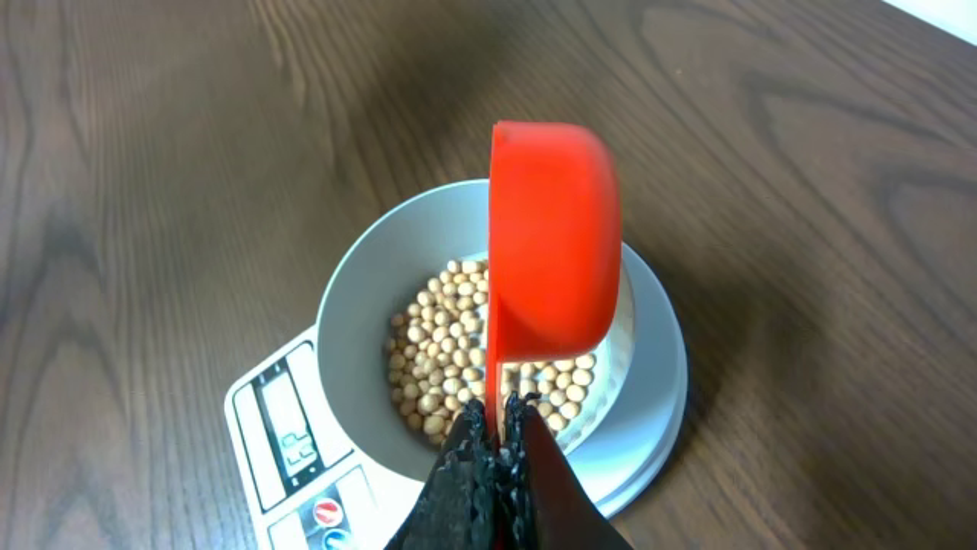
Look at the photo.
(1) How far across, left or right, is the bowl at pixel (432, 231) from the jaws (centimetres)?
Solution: 2.3 centimetres to the left
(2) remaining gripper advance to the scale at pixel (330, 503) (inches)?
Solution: about 3.5 inches
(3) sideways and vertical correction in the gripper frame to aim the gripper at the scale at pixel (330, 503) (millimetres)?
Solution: 71 millimetres to the left, 119 millimetres down
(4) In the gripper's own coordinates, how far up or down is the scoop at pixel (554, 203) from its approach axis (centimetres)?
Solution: 4.0 centimetres up
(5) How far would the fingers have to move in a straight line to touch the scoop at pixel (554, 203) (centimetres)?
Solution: about 5.3 centimetres
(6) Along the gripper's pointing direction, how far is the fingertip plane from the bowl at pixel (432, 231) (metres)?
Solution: about 0.137 metres
